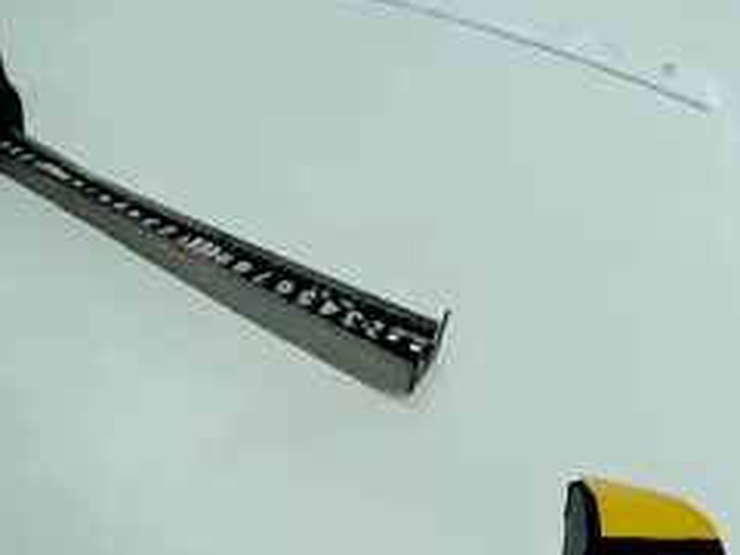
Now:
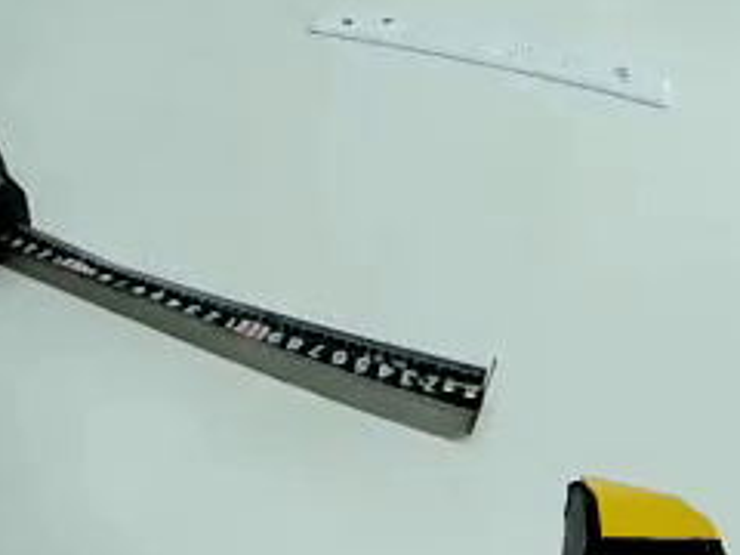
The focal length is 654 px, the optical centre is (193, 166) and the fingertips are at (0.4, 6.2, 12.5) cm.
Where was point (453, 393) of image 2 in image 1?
[397, 343]
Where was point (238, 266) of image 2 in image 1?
[211, 191]
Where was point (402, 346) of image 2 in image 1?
[352, 286]
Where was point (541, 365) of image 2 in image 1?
[507, 332]
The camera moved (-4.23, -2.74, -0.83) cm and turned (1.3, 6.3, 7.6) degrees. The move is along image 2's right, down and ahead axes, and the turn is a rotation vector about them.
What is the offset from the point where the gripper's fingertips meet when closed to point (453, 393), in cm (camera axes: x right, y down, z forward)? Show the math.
Match in image 1: (397, 343)
Lens distortion: too large to triangulate
Estimated depth ≈ 22.4 cm
Right of the camera ≈ 9.9 cm
Down from the camera ≈ 8.6 cm
Offset = (right, down, depth) - fingertips = (9.9, 8.6, 22.4) - (0.4, 6.2, 12.5) = (9.5, 2.4, 9.9) cm
Between the fingers? no
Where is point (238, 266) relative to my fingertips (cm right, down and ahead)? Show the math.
Match in image 1: (211, 191)
Lens distortion: small
Corrected for the turn = (211, 191) rotated by (-1.3, -6.3, -7.6) degrees = (143, 208)
Parallax in x = 143 - 238 = -95 px
Pixels from centre = 143 - 193 = -50 px
Depth = (focal length · move right - pixels from centre · move ahead) / parallax = (654 · (-4.23) - (-50) · (-0.83)) / (-95) = (-2766.42 - 41.5) / (-95) = -2807.92 / (-95) = 29.6 cm
Right of the camera = (x - centre x) · depth / focal length = (238 - 193) · 29.6 / 654 = 2.0 cm
Down from the camera = (y - centre y) · depth / focal length = (266 - 166) · 29.6 / 654 = 4.5 cm
Offset = (right, down, depth) - fingertips = (2.0, 4.5, 29.6) - (0.4, 6.2, 12.5) = (1.6, -1.7, 17.1) cm
Between the fingers? no
